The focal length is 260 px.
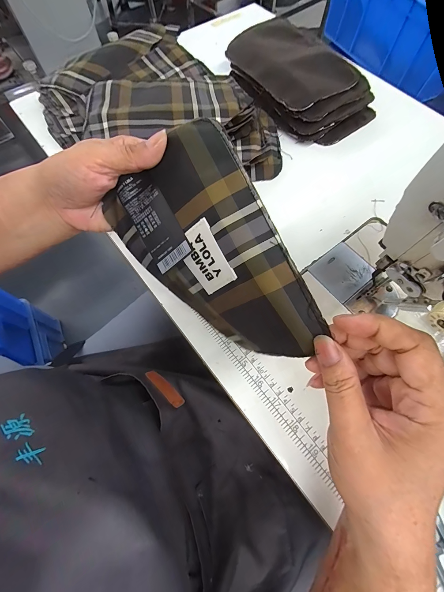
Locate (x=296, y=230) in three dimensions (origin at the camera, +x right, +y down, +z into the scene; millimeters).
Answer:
(94, -83, 328)

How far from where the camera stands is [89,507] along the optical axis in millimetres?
178

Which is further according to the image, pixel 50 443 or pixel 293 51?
pixel 293 51

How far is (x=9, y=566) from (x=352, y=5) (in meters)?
1.455

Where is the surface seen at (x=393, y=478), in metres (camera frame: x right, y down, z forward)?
(0.088, 0.094, 0.133)

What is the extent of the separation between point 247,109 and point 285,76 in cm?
9.9

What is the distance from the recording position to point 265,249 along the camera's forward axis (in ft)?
0.557

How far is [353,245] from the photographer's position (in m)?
0.324

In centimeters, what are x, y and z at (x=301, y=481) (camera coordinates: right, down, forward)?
(6.9, 16.2, 22.6)

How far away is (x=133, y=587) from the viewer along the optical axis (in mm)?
167

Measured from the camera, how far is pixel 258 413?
24.9 cm

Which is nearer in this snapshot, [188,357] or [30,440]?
[30,440]

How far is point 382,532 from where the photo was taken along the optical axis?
0.442 feet

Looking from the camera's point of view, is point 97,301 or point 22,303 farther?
point 97,301

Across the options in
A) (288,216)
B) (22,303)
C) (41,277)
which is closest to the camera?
(288,216)

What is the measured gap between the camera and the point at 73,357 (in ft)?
1.322

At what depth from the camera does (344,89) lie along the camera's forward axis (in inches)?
14.84

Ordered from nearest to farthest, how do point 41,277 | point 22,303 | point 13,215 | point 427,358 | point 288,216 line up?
1. point 427,358
2. point 13,215
3. point 288,216
4. point 22,303
5. point 41,277

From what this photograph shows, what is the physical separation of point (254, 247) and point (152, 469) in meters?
0.231

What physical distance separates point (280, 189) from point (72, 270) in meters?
1.050

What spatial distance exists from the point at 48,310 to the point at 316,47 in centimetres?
120.4

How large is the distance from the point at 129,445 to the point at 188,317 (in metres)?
0.134

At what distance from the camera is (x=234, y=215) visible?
0.176m
